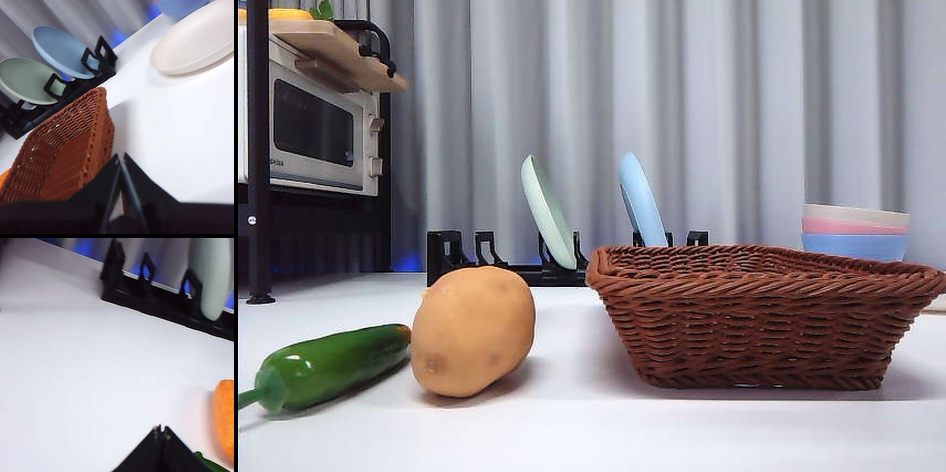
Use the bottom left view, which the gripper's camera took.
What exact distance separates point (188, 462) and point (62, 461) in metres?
0.183

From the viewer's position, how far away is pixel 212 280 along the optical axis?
20.97 inches

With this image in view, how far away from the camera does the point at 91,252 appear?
748mm

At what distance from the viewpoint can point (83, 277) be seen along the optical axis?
62.3cm

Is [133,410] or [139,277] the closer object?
[133,410]

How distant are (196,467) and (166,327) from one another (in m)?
0.484

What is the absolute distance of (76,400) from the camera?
32.4cm

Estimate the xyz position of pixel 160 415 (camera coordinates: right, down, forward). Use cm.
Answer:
(4.7, 6.6, 34.8)

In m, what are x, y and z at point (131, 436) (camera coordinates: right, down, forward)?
(0.014, 0.077, 0.306)

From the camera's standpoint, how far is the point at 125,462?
0.097 metres

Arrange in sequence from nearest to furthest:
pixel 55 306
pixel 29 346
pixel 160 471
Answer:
pixel 160 471
pixel 29 346
pixel 55 306

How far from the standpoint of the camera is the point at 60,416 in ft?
0.979

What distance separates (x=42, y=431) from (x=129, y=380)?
13.6 centimetres

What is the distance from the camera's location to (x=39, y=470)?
0.246 metres

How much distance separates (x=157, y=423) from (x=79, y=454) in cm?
9.9

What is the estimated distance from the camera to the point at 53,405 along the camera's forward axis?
308 mm

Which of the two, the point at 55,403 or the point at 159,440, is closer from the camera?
the point at 159,440

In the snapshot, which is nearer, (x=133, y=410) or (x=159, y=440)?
(x=159, y=440)

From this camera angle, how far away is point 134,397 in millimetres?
361

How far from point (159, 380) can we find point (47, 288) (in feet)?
0.776

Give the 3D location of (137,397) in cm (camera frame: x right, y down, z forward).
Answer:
(2.3, 4.7, 36.4)

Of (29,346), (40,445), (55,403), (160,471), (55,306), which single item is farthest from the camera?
(55,306)
